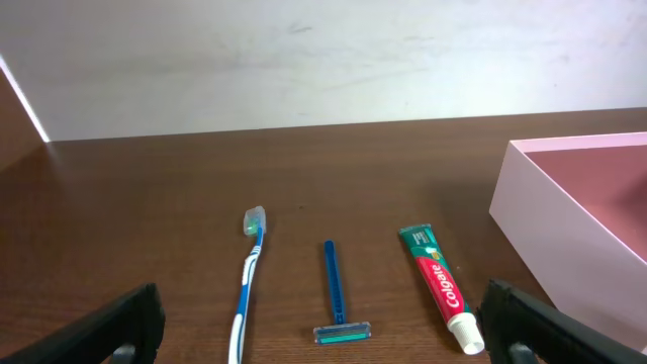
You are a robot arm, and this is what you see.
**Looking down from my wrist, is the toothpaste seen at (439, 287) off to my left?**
No.

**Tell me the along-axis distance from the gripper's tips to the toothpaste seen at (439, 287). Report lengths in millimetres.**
142

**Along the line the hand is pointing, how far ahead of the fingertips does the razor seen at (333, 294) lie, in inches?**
5.9

